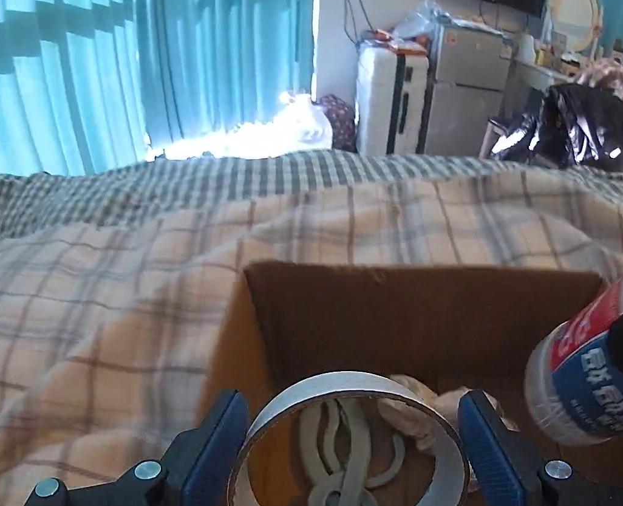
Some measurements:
[request] Estimate, in the real 3D scene, the distance from the spot at pixel x=192, y=263 to the spot at pixel x=342, y=436. (in inches) Just the number.
[reply] 7.0
[request] Between the spot at pixel x=342, y=436 and the spot at pixel x=192, y=263, which is further from where the shot was taken?
[reply] spot at pixel x=192, y=263
[request] how far away is the spot at pixel x=425, y=10 from the camera in this shot
(in inches) Just the number.
[reply] 61.5
